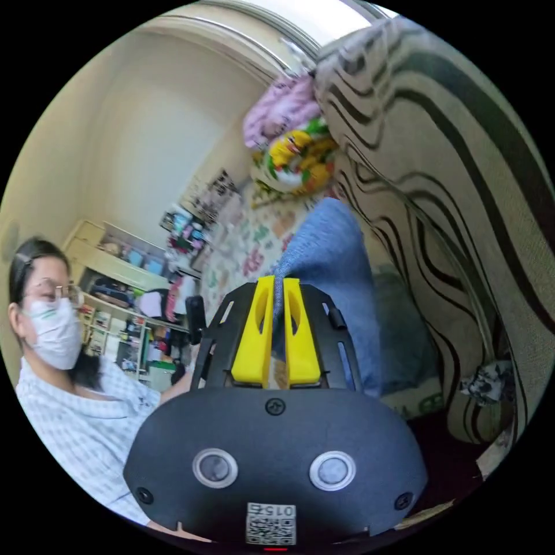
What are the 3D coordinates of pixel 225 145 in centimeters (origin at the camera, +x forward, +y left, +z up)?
(128.5, 54.6, 139.3)

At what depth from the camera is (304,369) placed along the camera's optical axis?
0.061m

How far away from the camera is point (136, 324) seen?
1.840m

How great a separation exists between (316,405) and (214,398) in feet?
0.113

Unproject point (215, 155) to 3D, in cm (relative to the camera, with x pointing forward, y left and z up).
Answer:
(134.9, 66.6, 132.7)

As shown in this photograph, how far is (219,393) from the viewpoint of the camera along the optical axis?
0.046m

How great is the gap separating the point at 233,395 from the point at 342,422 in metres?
0.038

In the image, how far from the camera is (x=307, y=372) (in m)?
0.059

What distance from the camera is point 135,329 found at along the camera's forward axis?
1844 millimetres

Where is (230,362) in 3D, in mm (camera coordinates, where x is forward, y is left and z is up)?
(62, 20, -34)

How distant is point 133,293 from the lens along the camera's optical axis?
1.957m

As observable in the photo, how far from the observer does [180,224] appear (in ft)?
5.887

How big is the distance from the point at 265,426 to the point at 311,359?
0.033m

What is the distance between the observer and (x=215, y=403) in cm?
4.3

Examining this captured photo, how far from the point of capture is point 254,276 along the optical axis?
35.29 inches

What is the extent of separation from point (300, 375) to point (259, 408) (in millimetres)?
22

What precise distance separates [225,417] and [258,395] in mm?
13
